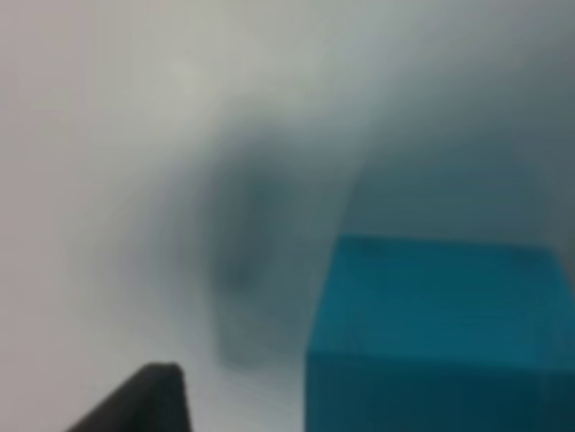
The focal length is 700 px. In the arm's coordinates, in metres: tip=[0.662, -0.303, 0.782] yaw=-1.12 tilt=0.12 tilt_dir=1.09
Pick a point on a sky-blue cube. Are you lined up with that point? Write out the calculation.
Sky-blue cube: pixel (453, 359)
Going straight down, the gripper lands at: (383, 390)
Offset right in the picture ≈ 0.011 m
Offset up in the picture ≈ 0.017 m
Picture right, in the arm's axes = (cos(yaw), sin(yaw)) = (cos(-1.12), sin(-1.12)) = (0.436, -0.900)
Picture up, in the arm's axes = (-sin(yaw), cos(yaw)) = (0.900, 0.436)
Move = offset right × picture right + offset up × picture up = 0.011 × (0.436, -0.900) + 0.017 × (0.900, 0.436) = (0.020, -0.002) m
Goal = tip + move = (0.662, -0.303) + (0.020, -0.002) = (0.682, -0.305) m
Length of the move = √(0.020² + (-0.002)²) = 0.02010 m
Lined up (within 0.02 m)? 0.02010 ≥ 0.02, so no
